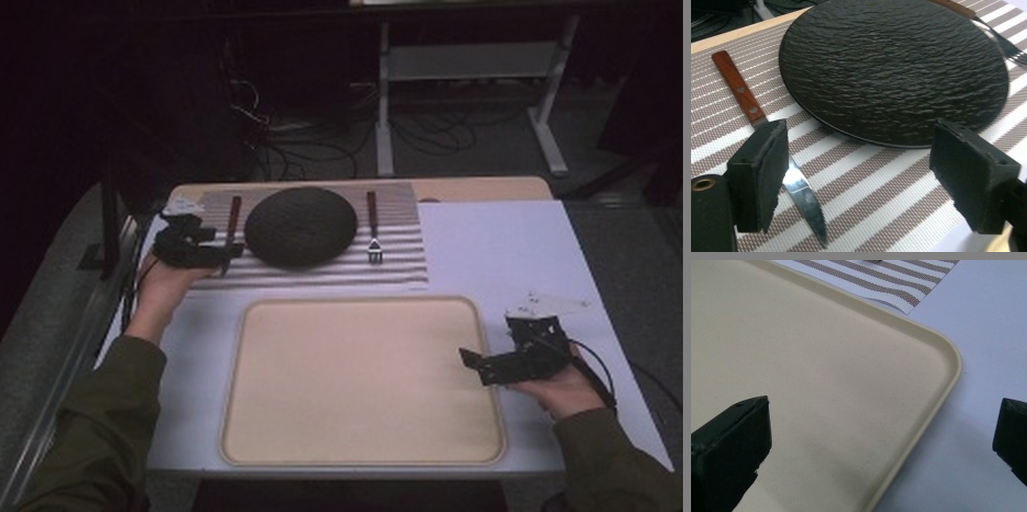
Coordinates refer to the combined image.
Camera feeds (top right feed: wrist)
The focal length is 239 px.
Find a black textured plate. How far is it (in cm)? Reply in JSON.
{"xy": [891, 66], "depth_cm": 23.1}
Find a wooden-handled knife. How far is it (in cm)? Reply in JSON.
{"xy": [749, 105], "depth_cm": 20.0}
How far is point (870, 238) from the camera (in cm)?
15.2
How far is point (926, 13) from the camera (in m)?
0.269
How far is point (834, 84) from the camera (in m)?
0.209
